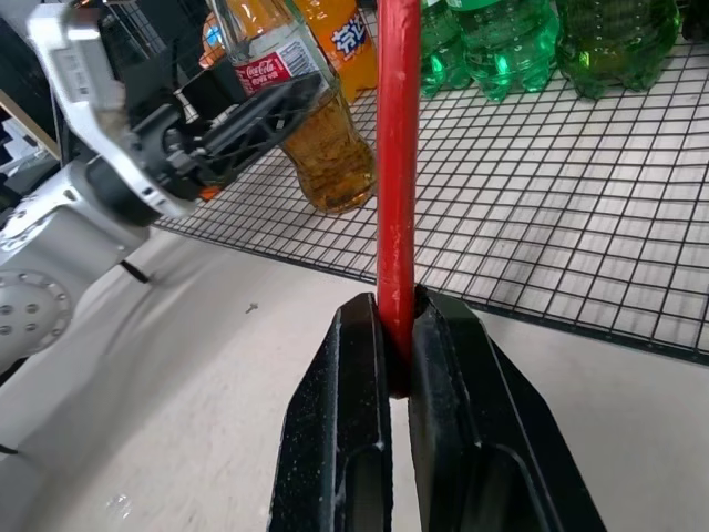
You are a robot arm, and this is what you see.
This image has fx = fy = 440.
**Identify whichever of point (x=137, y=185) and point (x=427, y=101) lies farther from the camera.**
That would be point (x=427, y=101).

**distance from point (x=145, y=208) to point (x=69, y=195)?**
Approximately 4.1 cm.

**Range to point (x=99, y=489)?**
Roughly 22.4 cm from the viewpoint.

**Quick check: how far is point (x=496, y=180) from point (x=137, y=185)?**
Estimated: 19.5 cm.

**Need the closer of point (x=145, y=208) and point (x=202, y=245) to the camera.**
It looks like point (x=145, y=208) is nearer.

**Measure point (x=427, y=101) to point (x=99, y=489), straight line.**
They're about 32.7 cm apart.

